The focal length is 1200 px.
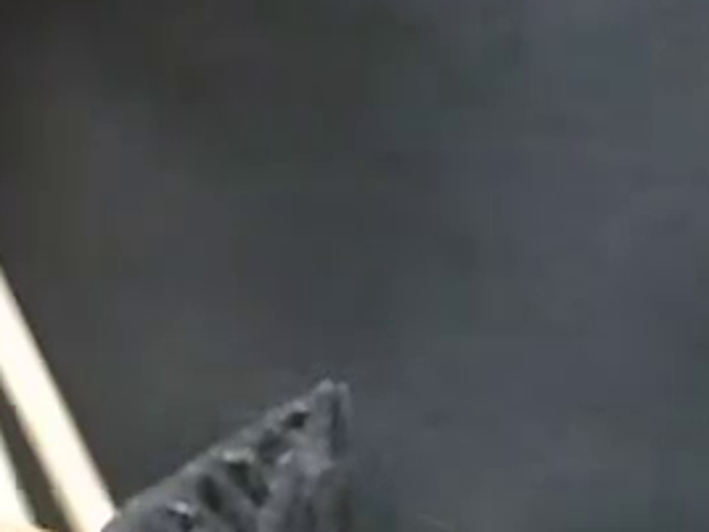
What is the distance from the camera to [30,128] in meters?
0.237

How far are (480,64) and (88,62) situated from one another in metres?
0.077

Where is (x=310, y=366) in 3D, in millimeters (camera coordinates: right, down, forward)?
(-8, 19, 233)

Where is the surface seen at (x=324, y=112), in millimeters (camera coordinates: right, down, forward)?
(-6, -30, 237)

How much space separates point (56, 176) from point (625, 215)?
11.1cm

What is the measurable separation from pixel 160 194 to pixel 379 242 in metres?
0.044

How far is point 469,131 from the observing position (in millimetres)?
237

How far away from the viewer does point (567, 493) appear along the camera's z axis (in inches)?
9.09

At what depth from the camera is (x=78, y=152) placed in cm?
23.7

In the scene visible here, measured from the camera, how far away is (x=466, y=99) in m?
0.237

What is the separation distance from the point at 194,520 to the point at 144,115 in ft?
0.458

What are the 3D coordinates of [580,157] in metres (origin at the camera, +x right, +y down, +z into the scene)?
(0.045, -0.022, 0.236)

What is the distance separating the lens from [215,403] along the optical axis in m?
0.232

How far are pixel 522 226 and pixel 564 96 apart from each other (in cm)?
2.7

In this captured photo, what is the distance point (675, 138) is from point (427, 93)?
0.166 ft

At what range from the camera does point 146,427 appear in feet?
0.760

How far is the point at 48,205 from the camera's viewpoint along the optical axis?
0.774ft

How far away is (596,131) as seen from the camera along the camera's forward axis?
236 millimetres
